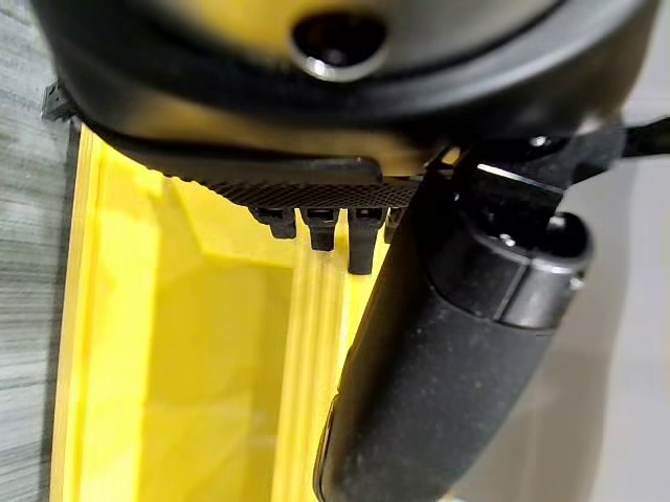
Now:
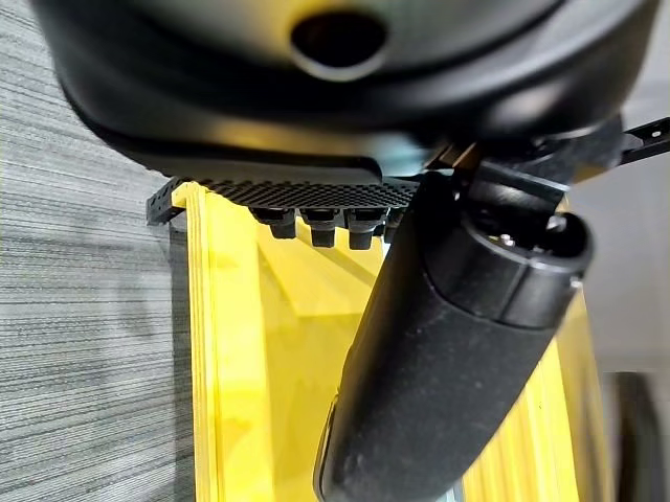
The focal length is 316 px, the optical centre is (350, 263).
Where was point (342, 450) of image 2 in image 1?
on the gripper
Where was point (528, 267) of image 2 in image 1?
on the gripper
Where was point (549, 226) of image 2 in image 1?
on the gripper
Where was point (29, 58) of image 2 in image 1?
out of view
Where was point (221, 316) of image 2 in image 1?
[98, 231]
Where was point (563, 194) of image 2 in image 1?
on the gripper
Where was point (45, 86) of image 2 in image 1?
out of view
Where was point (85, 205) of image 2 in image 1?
out of view
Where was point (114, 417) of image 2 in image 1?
out of view
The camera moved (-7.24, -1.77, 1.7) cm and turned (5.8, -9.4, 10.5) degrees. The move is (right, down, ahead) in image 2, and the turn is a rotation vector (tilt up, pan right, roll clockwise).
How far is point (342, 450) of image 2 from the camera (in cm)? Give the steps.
In image 1: it moves with the camera, so can't triangulate
Estimated depth ≈ 7.4 cm
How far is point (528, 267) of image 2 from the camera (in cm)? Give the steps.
In image 1: it moves with the camera, so can't triangulate
Estimated depth ≈ 5.1 cm
